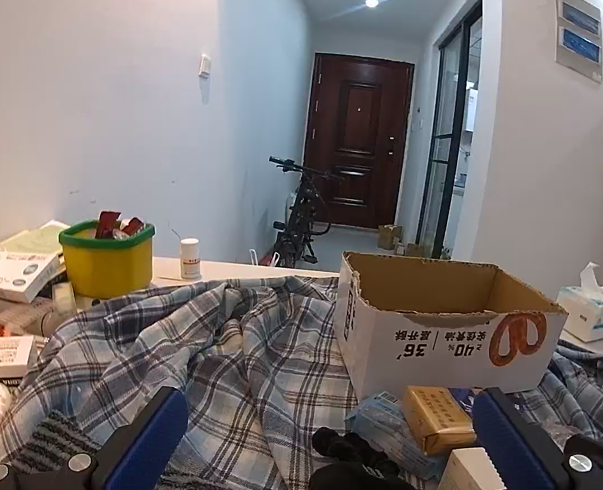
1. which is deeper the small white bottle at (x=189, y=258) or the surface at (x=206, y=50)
Of the small white bottle at (x=189, y=258) and the surface at (x=206, y=50), the more remote from the camera is the surface at (x=206, y=50).
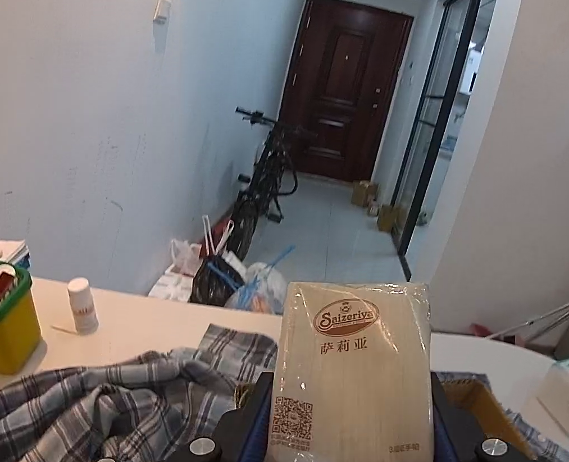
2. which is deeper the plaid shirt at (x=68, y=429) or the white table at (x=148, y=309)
Of the plaid shirt at (x=68, y=429) and the white table at (x=148, y=309), the more remote from the camera is the white table.
